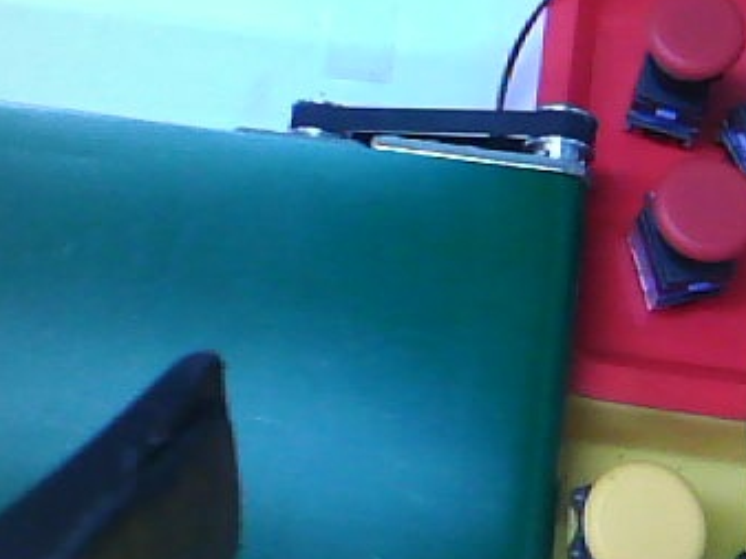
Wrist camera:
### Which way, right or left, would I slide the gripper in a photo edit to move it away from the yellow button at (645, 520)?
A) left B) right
A)

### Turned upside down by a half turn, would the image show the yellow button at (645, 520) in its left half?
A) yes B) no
A)

